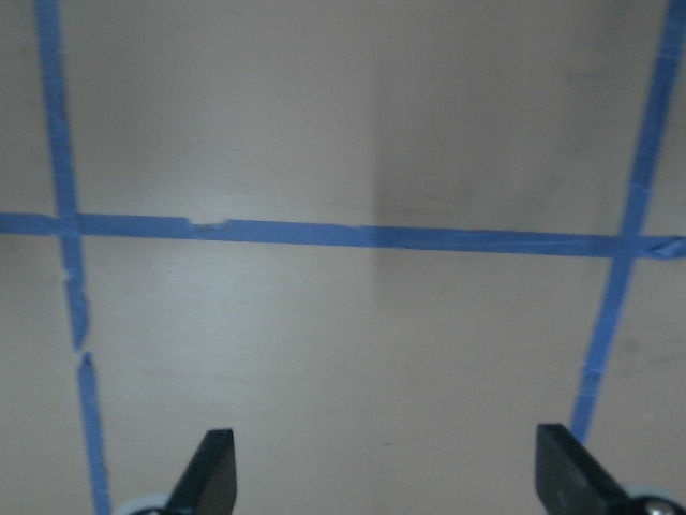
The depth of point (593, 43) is 189mm.
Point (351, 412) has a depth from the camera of 244mm.
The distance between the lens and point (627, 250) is 213mm.
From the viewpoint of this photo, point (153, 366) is 240mm away.
